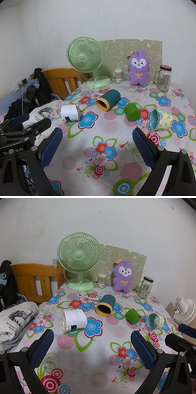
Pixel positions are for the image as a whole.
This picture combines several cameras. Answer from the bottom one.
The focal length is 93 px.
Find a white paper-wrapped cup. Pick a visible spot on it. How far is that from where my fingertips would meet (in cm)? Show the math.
Where the fingertips would meet: pixel (91, 327), depth ~ 13.1 cm
White paper-wrapped cup: pixel (73, 321), depth ~ 26.3 cm
Forward = object depth - fingertip depth = 26.3 - 13.1 = 13.2 cm
Right of the fingertips ~ -5.2 cm
Down from the fingertips ~ 1.8 cm
Total distance = sqrt(forward**2 + right**2 + down**2) = sqrt(13.2**2 + (-5.2)**2 + 1.8**2) = 14.3 cm
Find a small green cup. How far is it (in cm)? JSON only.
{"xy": [132, 316], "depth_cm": 33.5}
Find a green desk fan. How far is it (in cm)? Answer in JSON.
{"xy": [79, 258], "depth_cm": 39.6}
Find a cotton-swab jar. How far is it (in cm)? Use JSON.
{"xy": [101, 279], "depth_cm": 62.2}
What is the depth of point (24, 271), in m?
0.617
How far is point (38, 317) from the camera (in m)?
0.317
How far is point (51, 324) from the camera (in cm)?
30.4
